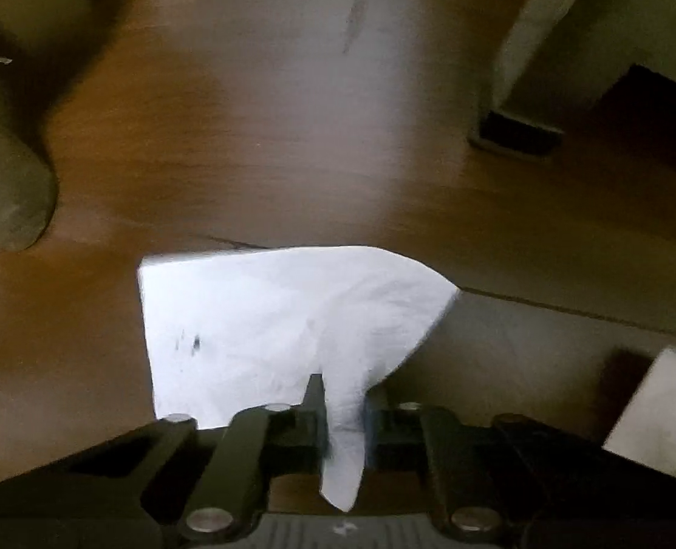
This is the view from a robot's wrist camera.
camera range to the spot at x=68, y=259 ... 6.8 inches
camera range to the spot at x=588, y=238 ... 6.7 inches
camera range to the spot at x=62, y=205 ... 7.0 inches
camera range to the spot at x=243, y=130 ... 7.0 inches
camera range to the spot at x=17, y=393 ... 6.6 inches
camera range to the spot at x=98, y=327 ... 6.7 inches
